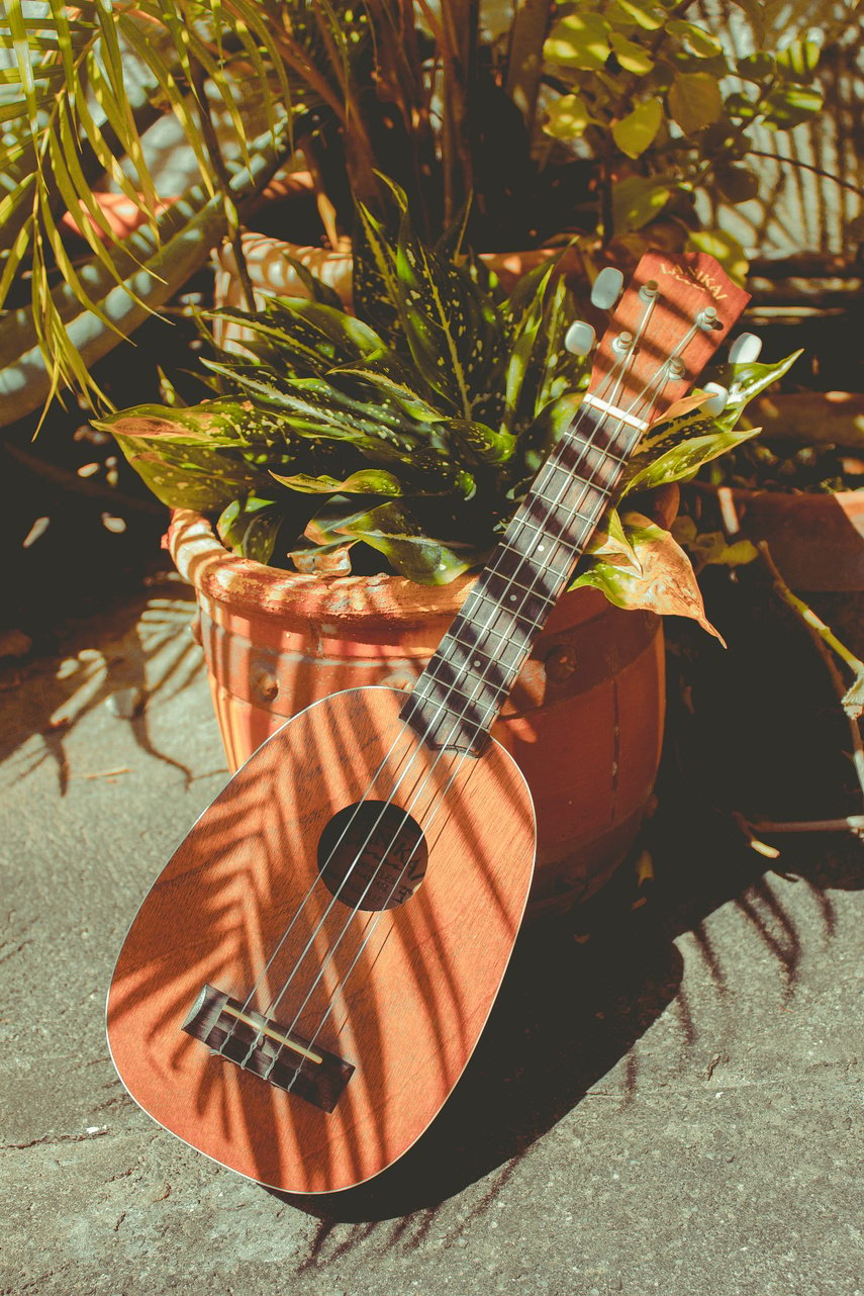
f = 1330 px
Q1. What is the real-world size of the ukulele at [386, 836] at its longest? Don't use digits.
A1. Twenty inches

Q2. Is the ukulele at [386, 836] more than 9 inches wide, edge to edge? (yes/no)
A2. No

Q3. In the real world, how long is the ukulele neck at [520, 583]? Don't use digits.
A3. Eight inches

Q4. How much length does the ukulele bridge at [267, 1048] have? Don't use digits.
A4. Three inches

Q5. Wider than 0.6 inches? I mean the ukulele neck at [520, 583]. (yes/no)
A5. Yes

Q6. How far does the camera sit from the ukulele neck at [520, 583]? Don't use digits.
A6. Twenty-seven inches

